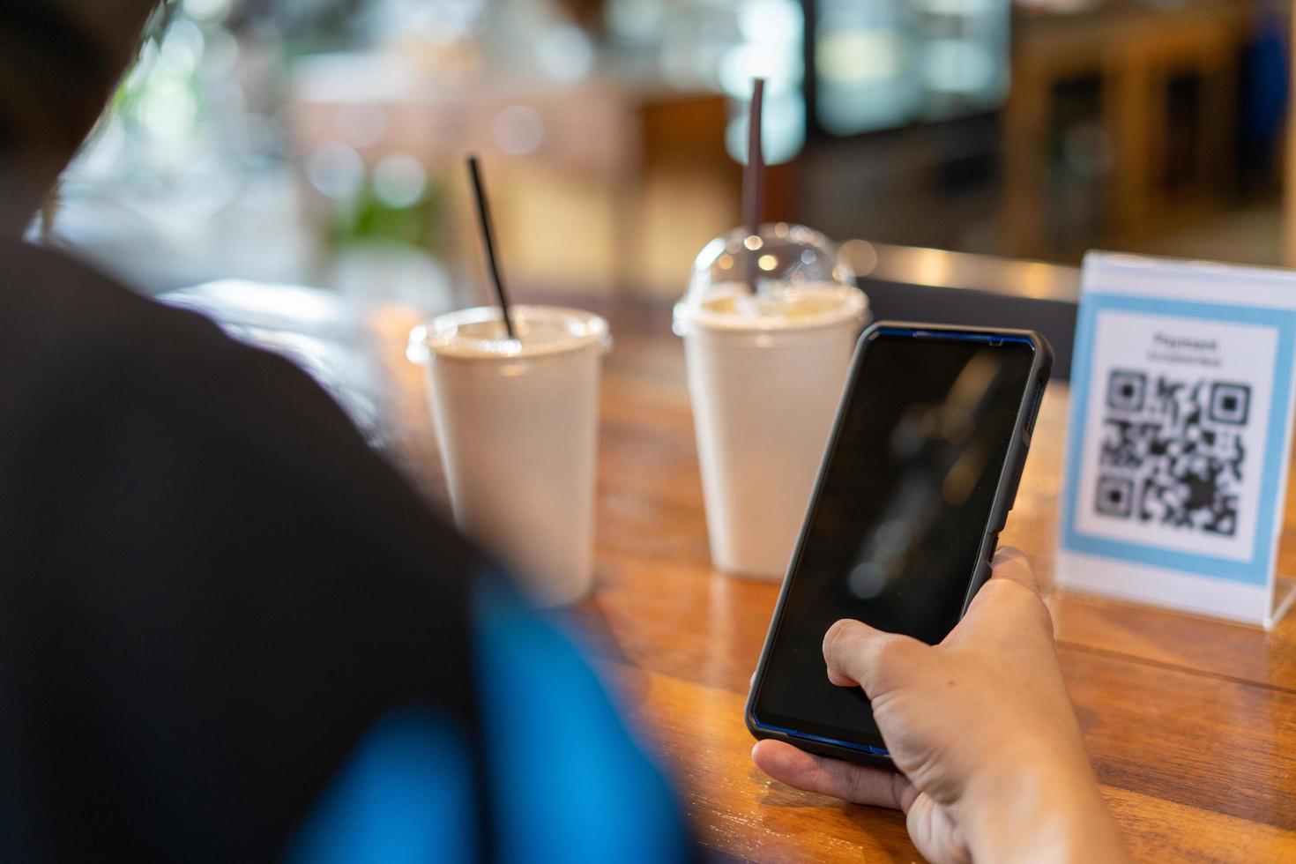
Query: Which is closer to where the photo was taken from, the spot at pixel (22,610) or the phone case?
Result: spot at pixel (22,610)
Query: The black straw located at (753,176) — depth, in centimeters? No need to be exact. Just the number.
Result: 86
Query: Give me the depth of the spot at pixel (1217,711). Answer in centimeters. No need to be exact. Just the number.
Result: 74
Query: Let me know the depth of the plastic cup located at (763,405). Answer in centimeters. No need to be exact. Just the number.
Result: 85
